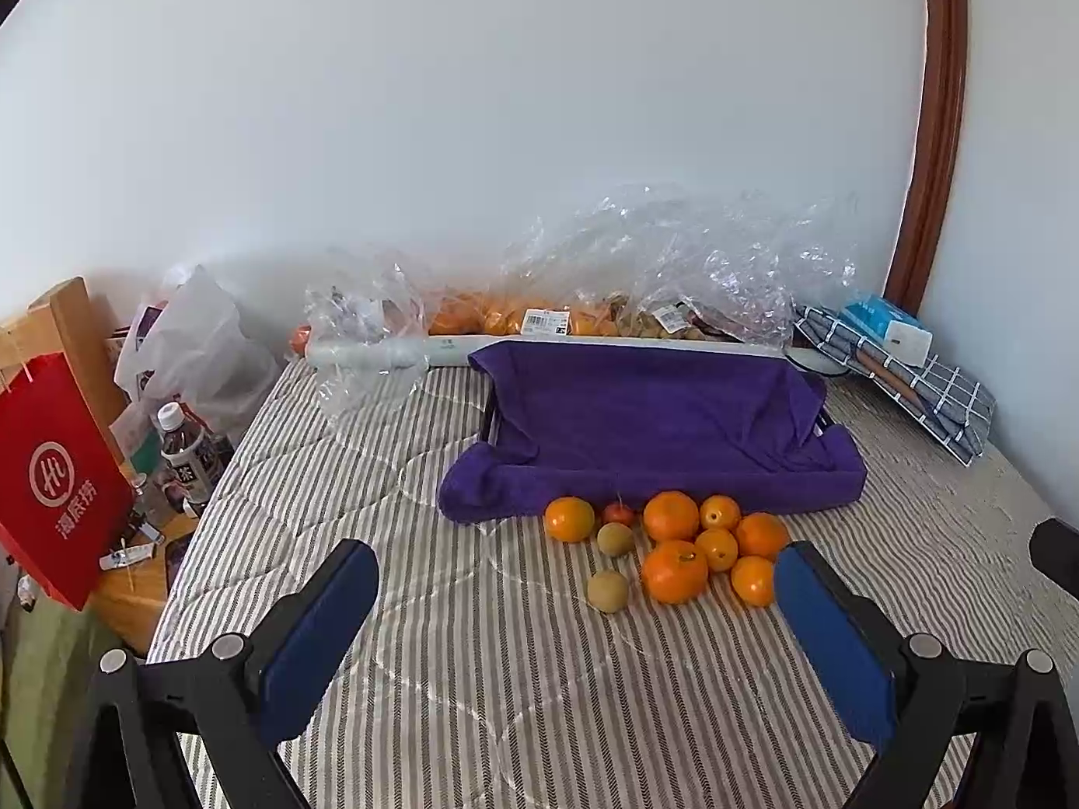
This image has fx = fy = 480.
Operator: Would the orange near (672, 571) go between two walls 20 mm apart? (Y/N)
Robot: N.
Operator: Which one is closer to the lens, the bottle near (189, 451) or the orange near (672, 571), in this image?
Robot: Closer: the orange
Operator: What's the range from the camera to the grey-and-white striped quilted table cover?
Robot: It's 216 mm away.
